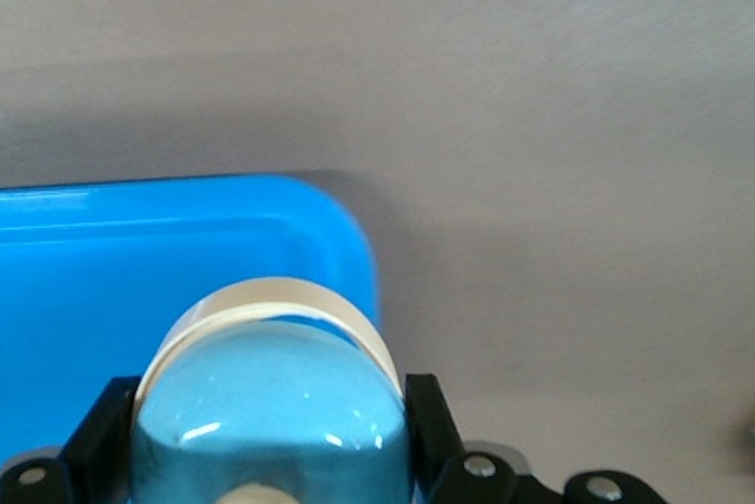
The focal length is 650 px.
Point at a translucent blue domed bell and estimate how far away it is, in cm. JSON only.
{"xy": [271, 431], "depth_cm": 11.5}
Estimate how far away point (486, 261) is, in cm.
24.0
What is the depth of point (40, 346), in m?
0.252
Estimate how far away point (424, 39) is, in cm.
23.1
